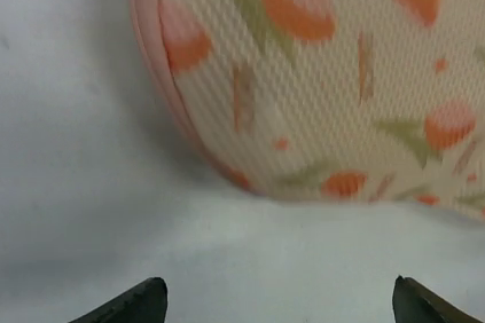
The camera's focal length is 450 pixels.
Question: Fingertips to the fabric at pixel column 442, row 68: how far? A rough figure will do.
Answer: 4 in

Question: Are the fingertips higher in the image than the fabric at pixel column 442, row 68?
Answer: no

